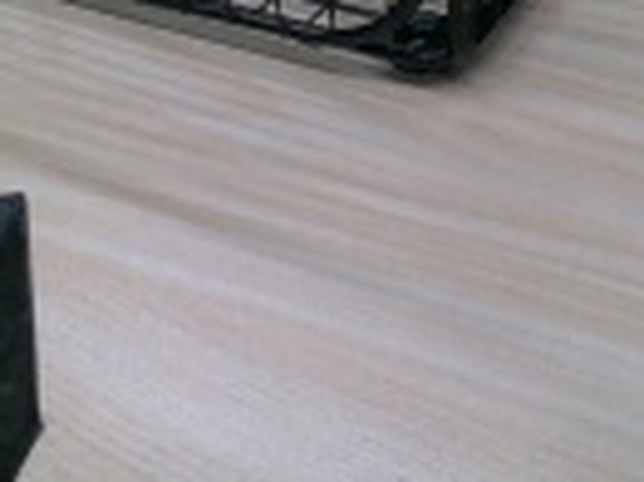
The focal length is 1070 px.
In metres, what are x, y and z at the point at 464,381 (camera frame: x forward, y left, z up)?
(0.169, -0.022, -0.022)

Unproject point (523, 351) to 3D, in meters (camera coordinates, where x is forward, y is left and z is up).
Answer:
(0.173, -0.032, -0.018)

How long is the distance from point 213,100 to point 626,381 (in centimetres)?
10.6

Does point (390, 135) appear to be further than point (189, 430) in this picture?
Yes

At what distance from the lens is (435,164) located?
0.680 feet

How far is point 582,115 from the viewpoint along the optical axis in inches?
8.45

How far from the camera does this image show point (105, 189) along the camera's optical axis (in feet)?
0.684

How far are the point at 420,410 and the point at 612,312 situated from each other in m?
0.037

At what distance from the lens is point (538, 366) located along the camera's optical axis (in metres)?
0.170

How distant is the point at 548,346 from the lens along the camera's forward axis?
173 millimetres

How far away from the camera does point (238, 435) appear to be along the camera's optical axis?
0.165 m

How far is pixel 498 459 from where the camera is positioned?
15.9 cm

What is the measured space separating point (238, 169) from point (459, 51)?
51 millimetres

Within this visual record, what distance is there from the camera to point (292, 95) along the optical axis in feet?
0.742

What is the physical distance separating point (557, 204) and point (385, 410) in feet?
0.183

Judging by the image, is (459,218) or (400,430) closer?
(400,430)

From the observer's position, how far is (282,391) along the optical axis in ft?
0.559

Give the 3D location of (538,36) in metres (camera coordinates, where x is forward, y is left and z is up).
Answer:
(0.236, -0.048, 0.046)

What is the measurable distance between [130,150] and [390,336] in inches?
2.85
